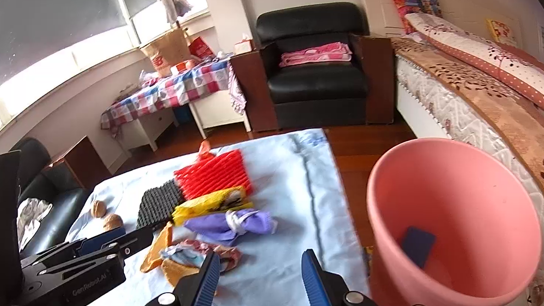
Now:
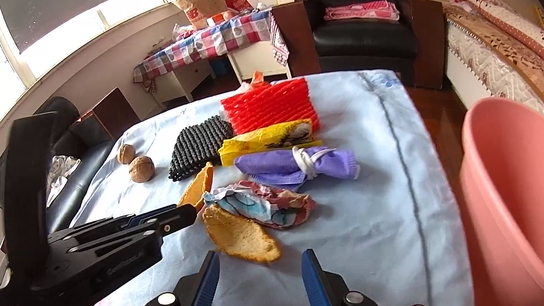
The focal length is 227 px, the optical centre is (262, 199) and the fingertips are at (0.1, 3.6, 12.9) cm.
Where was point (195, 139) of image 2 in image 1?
[156, 201]
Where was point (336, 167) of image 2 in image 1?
[257, 225]
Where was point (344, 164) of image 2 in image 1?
[263, 223]
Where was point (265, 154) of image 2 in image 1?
[206, 217]
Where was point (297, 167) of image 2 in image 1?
[228, 227]
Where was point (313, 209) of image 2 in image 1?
[240, 258]
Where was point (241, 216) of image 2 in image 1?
[188, 266]
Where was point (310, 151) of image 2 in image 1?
[239, 213]
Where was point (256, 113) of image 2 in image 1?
[201, 182]
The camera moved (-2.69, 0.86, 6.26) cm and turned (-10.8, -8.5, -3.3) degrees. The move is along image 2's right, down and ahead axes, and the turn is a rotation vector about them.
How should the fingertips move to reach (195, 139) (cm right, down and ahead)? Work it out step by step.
In image 1: (156, 201)
Lens distortion: too large to triangulate
Depth ~ 26.3 cm
Right of the camera ~ -8.2 cm
Down from the camera ~ -7.4 cm
Offset = (right, down, depth) - fingertips = (-8.2, -7.4, 26.3) - (0.1, 3.6, 12.9) = (-8.3, -11.0, 13.4) cm
Between the fingers? no
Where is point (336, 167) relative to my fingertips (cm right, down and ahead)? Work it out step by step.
In image 1: (257, 225)
Lens distortion: too large to triangulate
Depth ~ 16.2 cm
Right of the camera ~ 5.5 cm
Down from the camera ~ -2.4 cm
Offset = (right, down, depth) - fingertips = (5.5, -2.4, 16.2) - (0.1, 3.6, 12.9) = (5.4, -6.0, 3.3) cm
Between the fingers? no
